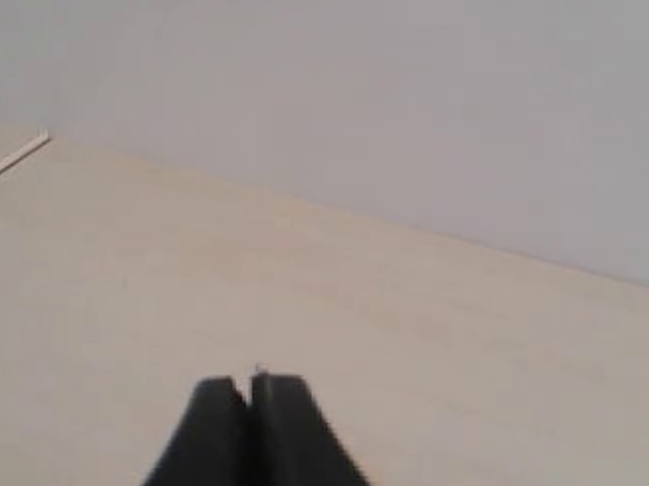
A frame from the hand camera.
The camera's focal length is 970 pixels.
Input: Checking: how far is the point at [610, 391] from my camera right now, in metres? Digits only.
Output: 0.556
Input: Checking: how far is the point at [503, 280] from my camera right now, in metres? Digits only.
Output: 0.651
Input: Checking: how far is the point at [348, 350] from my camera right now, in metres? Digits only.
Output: 0.541
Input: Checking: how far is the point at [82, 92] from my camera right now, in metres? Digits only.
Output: 0.693
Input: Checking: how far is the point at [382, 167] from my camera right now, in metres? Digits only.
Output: 0.674
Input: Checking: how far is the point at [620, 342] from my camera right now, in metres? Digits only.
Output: 0.606
